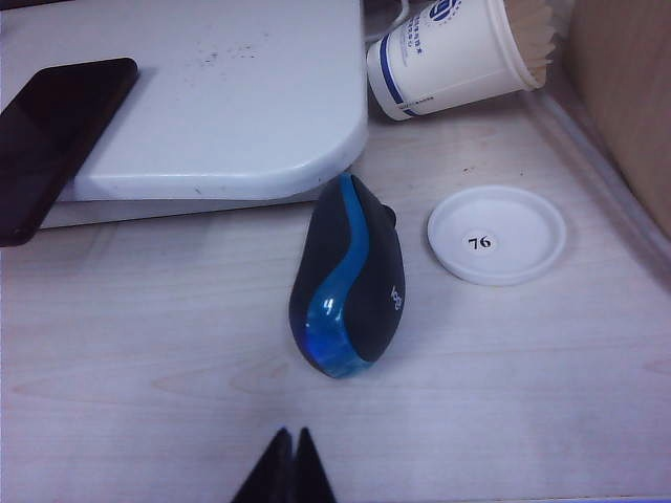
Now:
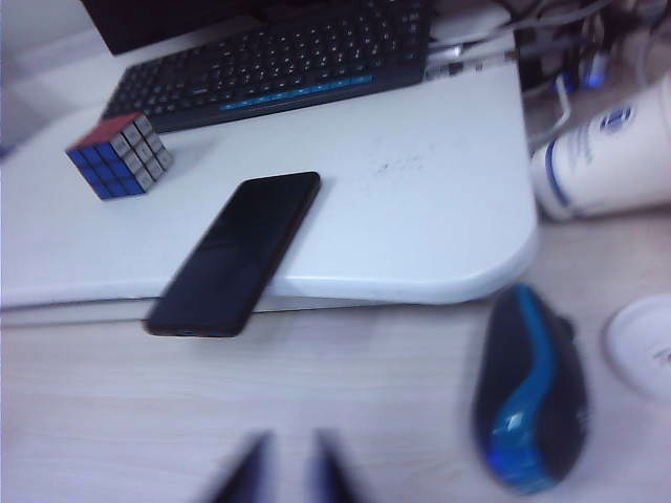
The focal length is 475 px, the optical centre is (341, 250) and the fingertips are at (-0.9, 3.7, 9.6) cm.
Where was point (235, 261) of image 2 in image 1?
[26, 161]
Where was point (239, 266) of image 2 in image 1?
[31, 167]
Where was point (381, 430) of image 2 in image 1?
[207, 336]
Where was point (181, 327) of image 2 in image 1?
out of view
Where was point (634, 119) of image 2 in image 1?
[460, 5]
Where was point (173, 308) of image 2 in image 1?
out of view
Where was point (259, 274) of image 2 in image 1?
[55, 173]
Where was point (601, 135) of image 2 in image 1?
[430, 23]
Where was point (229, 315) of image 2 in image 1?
[15, 222]
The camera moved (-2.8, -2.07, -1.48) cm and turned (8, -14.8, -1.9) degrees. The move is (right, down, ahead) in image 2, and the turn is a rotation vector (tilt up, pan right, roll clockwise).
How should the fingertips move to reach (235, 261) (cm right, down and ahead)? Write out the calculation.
Same point in image 1: (26, 161)
Lens distortion: small
Without the rotation = (26, 161) rotated by (-8, 14.8, 1.9) degrees = (185, 228)
Parallax in x = 185 − 235 = -50 px
Pixels from centre = 185 − 341 = -156 px
Depth = (focal length × move right − pixels from centre × move ahead) / parallax = (475 × (-2.8) − (-156) × (-1.48)) / (-50) = (-1330 − 230.88) / (-50) = -1560.88 / (-50) = 31.2 cm
Right of the camera = (x − centre x) × depth / focal length = (235 − 341) × 31.2 / 475 = -7.0 cm
Down from the camera = (y − centre y) × depth / focal length = (261 − 250) × 31.2 / 475 = 0.7 cm
From the fingertips = (right, down, depth) − fingertips = (-7.0, 0.7, 31.2) − (-0.9, 3.7, 9.6) = (-6.1, -3.0, 21.6) cm
If I closed now, would that point be between the fingertips? no
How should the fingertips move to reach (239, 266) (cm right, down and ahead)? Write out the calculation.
Same point in image 1: (31, 167)
Lens distortion: small
Without the rotation = (31, 167) rotated by (-8, 14.8, 1.9) degrees = (188, 233)
Parallax in x = 188 − 239 = -51 px
Pixels from centre = 188 − 341 = -153 px
Depth = (focal length × move right − pixels from centre × move ahead) / parallax = (475 × (-2.8) − (-153) × (-1.48)) / (-51) = (-1330 − 226.44) / (-51) = -1556.44 / (-51) = 30.5 cm
Right of the camera = (x − centre x) × depth / focal length = (239 − 341) × 30.5 / 475 = -6.5 cm
Down from the camera = (y − centre y) × depth / focal length = (266 − 250) × 30.5 / 475 = 1.0 cm
From the fingertips = (right, down, depth) − fingertips = (-6.5, 1.0, 30.5) − (-0.9, 3.7, 9.6) = (-5.6, -2.7, 20.9) cm
If I closed now, would that point be between the fingertips? no
